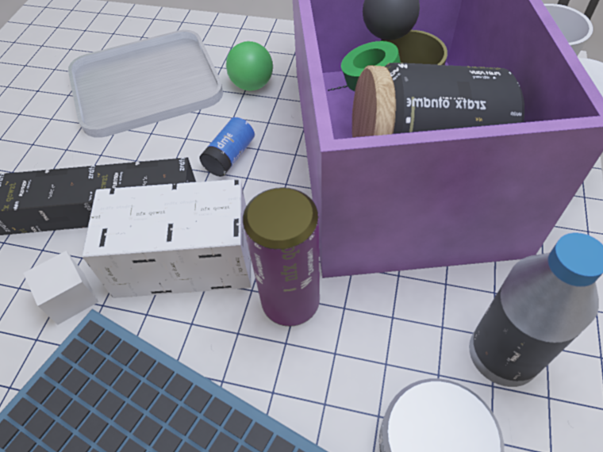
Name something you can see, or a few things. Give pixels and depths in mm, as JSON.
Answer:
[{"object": "ball", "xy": [249, 65], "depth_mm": 582}, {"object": "bottle", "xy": [539, 310], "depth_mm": 316}, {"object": "box", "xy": [169, 239], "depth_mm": 412}, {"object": "can", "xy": [284, 254], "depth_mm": 342}]

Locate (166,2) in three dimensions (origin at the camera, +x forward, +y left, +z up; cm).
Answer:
(208.2, 55.5, 91.6)

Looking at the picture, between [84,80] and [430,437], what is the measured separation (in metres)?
0.574

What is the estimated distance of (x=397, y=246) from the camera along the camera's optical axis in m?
0.435

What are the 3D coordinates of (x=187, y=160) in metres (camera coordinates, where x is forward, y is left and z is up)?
(0.508, 0.114, 0.066)

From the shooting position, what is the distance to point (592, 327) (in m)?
0.433

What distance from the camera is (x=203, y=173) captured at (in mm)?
551

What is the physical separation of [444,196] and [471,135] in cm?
6.1

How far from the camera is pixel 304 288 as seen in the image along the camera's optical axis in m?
0.391

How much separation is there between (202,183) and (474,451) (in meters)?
0.299

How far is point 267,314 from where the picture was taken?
43.8 centimetres

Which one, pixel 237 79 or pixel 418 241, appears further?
pixel 237 79

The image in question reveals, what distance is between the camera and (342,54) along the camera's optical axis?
616 mm

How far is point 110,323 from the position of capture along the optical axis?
0.437 m

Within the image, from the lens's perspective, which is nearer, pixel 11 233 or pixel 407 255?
pixel 407 255

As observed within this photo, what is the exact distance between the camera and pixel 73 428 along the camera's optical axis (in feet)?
1.271

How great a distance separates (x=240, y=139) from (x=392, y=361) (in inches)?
10.88

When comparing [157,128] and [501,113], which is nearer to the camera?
[501,113]
